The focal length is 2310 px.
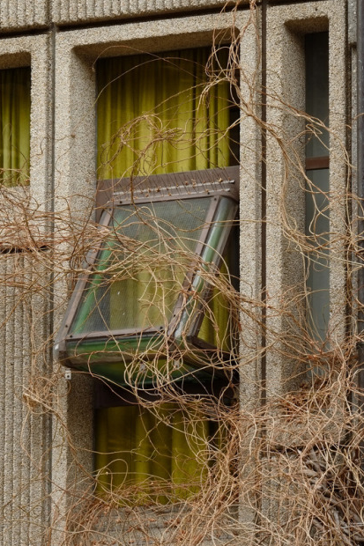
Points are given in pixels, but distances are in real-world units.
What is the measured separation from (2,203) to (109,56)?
1.12 m

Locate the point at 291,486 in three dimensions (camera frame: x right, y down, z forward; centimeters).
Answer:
(51, 101, 1087)

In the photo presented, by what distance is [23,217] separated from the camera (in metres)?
12.2

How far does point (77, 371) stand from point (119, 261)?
75cm

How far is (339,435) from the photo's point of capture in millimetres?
10427

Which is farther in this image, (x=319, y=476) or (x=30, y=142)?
(x=30, y=142)

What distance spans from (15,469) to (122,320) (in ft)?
3.50

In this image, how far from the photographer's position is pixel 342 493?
35.0 feet

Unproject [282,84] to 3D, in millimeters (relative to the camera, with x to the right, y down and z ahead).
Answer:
(511, -958, 11767)

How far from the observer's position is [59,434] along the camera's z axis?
11916mm

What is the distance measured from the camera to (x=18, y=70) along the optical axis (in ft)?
43.3

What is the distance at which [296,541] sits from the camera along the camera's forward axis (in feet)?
33.3

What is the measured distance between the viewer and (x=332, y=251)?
37.3 ft

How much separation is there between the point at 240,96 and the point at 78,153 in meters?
1.52

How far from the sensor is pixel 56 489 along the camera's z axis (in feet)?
38.6

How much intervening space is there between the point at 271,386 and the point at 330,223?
0.93m

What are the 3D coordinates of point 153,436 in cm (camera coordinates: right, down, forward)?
(-15, 86, 1219)

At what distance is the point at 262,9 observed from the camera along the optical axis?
39.3 feet

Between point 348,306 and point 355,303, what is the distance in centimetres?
19
